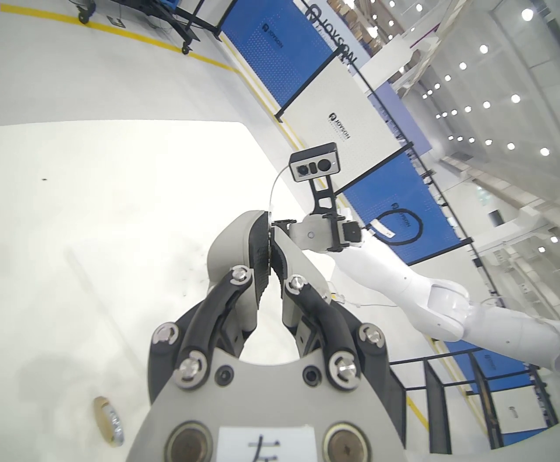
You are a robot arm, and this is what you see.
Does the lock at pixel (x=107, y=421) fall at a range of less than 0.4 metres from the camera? yes
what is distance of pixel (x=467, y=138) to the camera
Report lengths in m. around 5.3 metres
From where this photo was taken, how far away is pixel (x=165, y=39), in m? around 1.8 metres
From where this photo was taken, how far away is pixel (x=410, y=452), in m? around 1.7 metres
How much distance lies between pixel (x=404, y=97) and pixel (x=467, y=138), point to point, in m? around 2.0 metres
